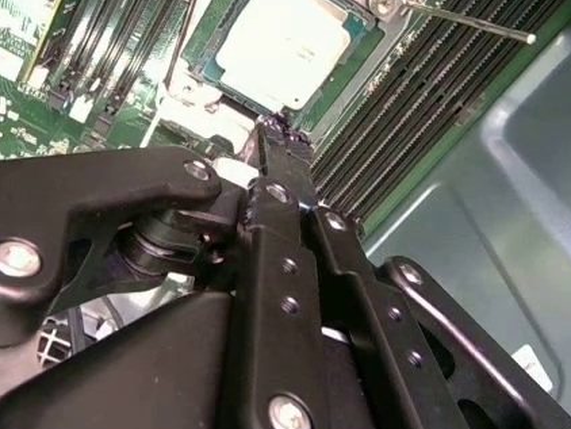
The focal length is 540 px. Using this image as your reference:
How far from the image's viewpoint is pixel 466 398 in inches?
4.28

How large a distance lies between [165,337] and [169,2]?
16.4 centimetres

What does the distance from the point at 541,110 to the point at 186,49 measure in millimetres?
144

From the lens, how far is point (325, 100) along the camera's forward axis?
0.751ft

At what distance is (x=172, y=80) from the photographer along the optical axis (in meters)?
0.22

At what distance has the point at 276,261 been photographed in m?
0.10

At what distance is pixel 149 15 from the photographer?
0.668 ft

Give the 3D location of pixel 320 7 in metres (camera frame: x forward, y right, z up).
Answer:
(0.202, 0.013, 0.079)

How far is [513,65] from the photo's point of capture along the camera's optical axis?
0.23m

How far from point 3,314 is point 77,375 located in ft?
0.04

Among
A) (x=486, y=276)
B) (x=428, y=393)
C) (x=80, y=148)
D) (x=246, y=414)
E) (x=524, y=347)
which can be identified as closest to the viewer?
(x=246, y=414)

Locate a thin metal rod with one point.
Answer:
[468,20]

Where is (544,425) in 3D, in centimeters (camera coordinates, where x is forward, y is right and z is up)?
(9.6, 4.4, -3.6)

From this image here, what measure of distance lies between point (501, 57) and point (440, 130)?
37mm

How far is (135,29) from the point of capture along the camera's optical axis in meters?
0.21

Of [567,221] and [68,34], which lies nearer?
[567,221]

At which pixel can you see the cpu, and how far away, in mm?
[284,33], 205 mm

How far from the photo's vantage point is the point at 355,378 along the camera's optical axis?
0.09 m

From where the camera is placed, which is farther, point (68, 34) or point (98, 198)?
point (68, 34)
